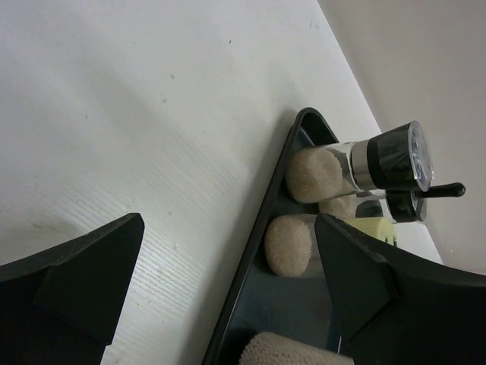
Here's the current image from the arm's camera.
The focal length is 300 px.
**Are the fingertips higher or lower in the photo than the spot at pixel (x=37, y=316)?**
higher

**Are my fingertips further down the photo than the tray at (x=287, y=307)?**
no

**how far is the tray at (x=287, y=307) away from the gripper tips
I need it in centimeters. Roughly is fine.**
20

